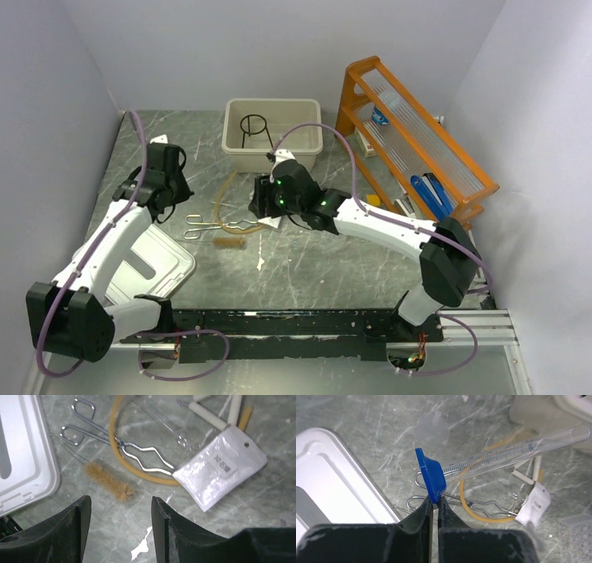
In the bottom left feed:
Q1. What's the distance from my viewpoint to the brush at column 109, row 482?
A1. 305 millimeters

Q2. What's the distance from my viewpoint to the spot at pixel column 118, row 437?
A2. 321 millimeters

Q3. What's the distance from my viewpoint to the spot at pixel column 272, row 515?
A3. 254 millimeters

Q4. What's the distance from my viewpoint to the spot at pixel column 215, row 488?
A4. 256 millimeters

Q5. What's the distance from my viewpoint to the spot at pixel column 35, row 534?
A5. 79 millimeters

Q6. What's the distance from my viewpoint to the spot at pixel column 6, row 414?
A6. 387 millimeters

